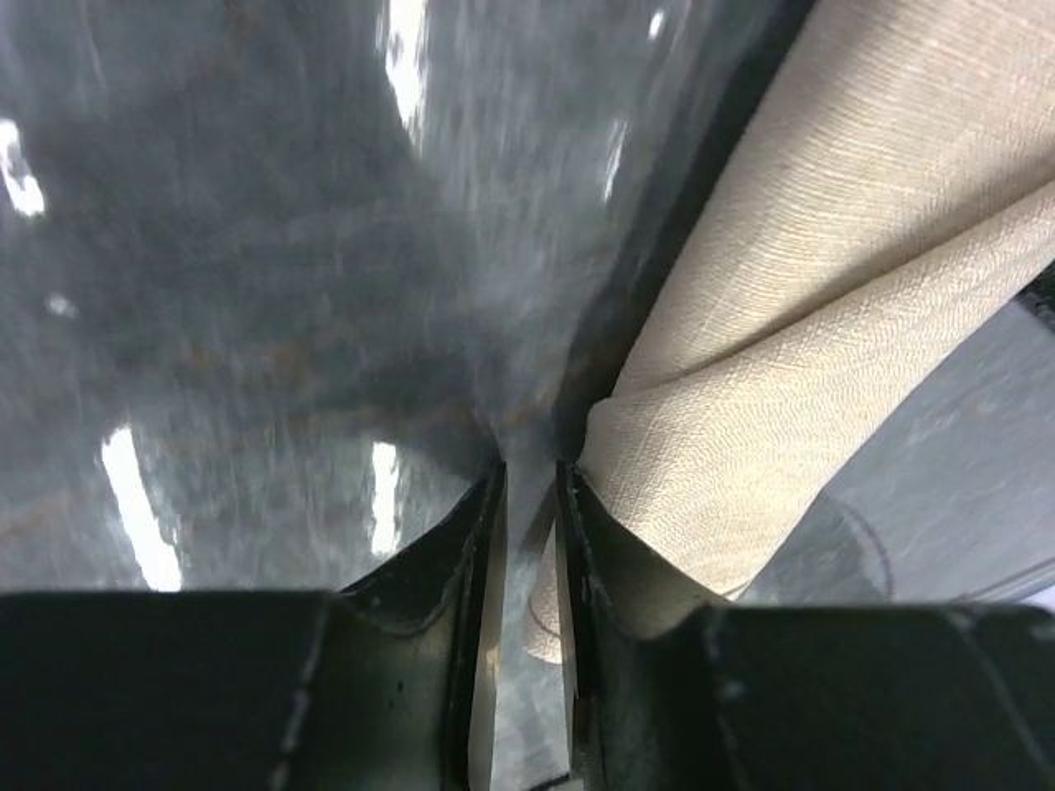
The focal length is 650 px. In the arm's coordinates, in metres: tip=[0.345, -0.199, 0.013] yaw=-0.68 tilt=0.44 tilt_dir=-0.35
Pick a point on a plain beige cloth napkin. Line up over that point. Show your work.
Plain beige cloth napkin: pixel (881, 210)
Going straight down, the gripper lands at: (521, 465)
Gap right in the image ≈ 0.057 m
Gap up in the image ≈ 0.064 m
Image right, in the arm's axes = (cos(yaw), sin(yaw)) = (cos(-0.68), sin(-0.68)) = (0.778, -0.629)
Image up, in the arm's axes = (-sin(yaw), cos(yaw)) = (0.629, 0.778)
Move = gap right × image right + gap up × image up = 0.057 × (0.778, -0.629) + 0.064 × (0.629, 0.778) = (0.085, 0.014) m
New position = tip + move = (0.345, -0.199) + (0.085, 0.014) = (0.430, -0.185) m
Distance to move = √(0.085² + 0.014²) = 0.086 m
Lined up before moving (within 0.02 m)? 0.086 ≥ 0.02, so no
